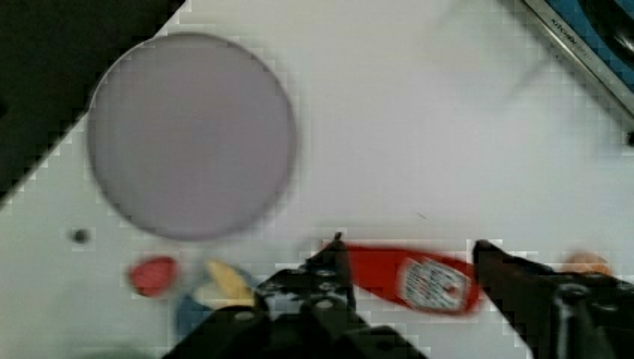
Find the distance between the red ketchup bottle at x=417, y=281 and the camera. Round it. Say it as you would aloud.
seventeen inches

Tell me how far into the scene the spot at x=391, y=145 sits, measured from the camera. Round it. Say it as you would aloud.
seventeen inches

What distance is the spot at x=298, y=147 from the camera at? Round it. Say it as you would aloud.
seventeen inches

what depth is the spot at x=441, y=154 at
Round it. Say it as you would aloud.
eighteen inches

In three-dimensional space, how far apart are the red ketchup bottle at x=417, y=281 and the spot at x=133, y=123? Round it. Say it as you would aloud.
twelve inches

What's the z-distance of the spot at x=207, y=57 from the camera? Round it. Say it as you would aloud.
seventeen inches

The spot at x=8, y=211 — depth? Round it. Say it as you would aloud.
sixteen inches

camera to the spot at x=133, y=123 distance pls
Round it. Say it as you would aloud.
seventeen inches

